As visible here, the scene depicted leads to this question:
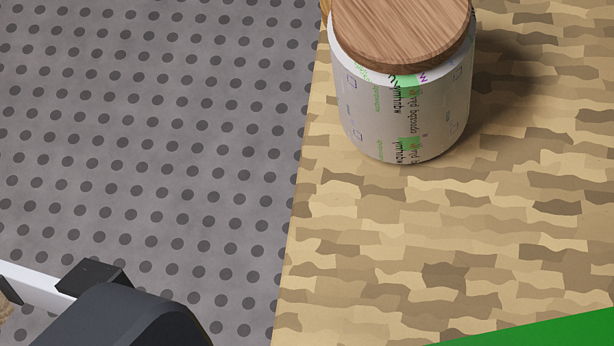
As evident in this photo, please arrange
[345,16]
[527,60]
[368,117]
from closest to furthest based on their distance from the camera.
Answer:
[345,16], [368,117], [527,60]

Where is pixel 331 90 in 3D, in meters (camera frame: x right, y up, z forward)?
(0.017, 0.056, 0.682)

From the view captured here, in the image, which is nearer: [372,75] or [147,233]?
[372,75]

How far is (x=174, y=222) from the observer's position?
1.657 m

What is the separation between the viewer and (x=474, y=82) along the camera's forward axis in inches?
26.53

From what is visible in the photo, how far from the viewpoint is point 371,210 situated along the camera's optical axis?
2.094 ft

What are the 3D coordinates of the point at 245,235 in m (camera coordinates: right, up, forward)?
(-0.100, -0.101, 1.634)

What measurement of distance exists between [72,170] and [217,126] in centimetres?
25.9

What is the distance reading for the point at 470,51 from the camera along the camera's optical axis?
1.882 ft

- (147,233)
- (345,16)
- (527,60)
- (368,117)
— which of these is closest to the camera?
(345,16)

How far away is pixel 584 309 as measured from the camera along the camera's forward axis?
0.595 metres

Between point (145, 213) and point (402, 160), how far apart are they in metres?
1.084

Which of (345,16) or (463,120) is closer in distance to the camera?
(345,16)

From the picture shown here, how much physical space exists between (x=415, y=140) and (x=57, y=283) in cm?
27.1

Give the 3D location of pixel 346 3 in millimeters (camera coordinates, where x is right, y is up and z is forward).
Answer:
(22, 96, 567)

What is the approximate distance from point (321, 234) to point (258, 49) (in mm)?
1195

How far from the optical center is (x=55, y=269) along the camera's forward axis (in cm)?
164.0

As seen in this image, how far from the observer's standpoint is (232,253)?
1621 millimetres

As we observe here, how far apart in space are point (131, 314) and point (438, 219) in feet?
1.027

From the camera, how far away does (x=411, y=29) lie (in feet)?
1.820

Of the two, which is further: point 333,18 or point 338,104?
point 338,104

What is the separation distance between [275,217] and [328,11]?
97.5 cm

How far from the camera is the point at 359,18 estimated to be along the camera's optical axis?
0.562 metres
